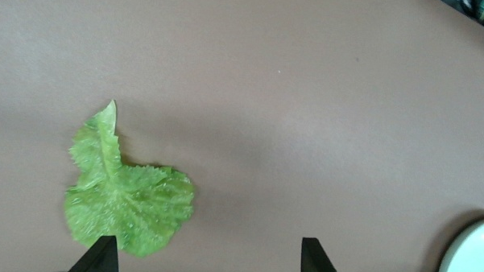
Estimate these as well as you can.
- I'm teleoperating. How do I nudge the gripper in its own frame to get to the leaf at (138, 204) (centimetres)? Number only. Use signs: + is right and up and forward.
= (-8.8, -2.5, 17.0)
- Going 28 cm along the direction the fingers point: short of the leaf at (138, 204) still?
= no
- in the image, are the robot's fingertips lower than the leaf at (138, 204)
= yes
